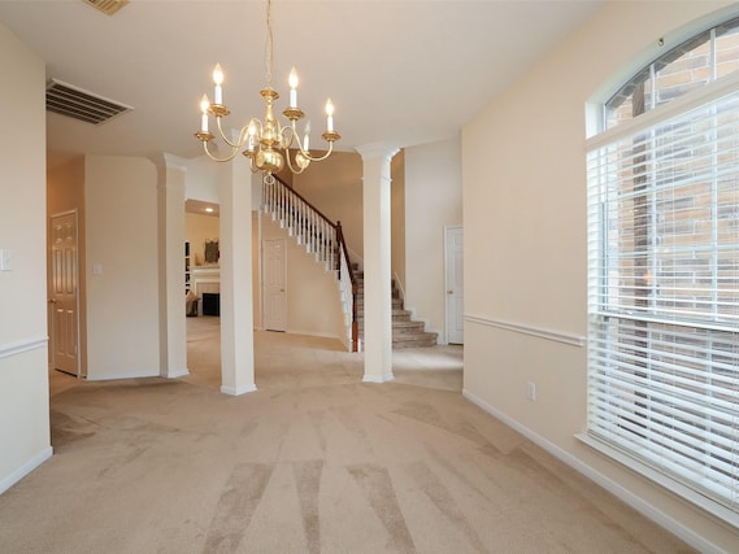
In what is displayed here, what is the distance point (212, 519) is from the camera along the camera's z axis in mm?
1934

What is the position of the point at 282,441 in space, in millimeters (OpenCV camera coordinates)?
(-607, 1160, 2821)

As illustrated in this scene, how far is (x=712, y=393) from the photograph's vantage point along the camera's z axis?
165 centimetres

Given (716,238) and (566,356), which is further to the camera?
(566,356)

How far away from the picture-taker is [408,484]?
219cm

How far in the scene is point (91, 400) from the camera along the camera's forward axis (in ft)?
12.8

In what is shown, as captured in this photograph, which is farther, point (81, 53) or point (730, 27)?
point (81, 53)

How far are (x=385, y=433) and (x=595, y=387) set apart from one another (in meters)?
1.46

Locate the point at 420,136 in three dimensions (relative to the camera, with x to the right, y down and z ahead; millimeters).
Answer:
(523, -1433, 4037)

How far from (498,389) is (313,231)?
16.6 ft

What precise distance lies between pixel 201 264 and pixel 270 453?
33.5 feet

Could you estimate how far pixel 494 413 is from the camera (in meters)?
3.22

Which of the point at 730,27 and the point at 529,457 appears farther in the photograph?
the point at 529,457

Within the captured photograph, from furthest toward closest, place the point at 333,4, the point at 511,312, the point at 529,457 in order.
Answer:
the point at 511,312, the point at 529,457, the point at 333,4

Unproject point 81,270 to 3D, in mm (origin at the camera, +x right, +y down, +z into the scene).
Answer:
(-3336, -76, 4744)

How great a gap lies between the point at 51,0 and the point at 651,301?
3420mm

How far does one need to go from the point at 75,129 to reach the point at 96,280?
1734 millimetres

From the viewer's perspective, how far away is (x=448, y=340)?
266 inches

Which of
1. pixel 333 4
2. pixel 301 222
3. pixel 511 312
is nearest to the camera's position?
pixel 333 4

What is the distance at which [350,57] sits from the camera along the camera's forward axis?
2.59 metres

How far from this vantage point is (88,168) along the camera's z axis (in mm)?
4708

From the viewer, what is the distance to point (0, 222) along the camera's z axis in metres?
2.28

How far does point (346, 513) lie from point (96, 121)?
12.6 ft
